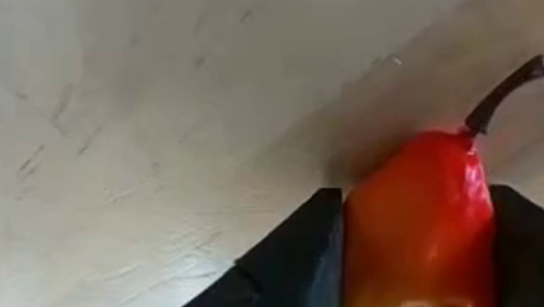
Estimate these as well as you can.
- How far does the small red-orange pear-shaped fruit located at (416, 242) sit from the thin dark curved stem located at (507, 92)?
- 0.028 metres
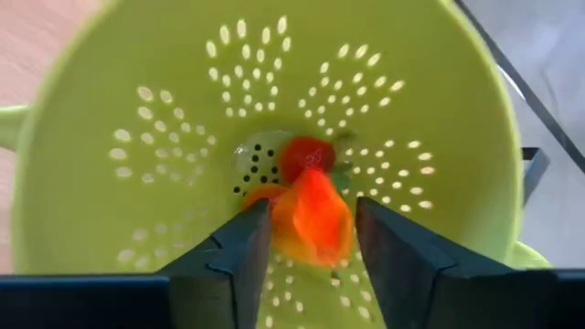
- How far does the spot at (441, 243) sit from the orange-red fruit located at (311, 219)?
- 0.045 metres
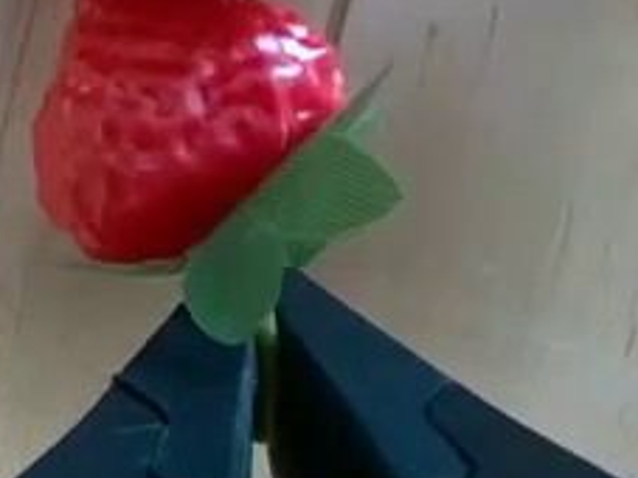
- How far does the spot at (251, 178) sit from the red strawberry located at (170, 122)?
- 0.010 metres
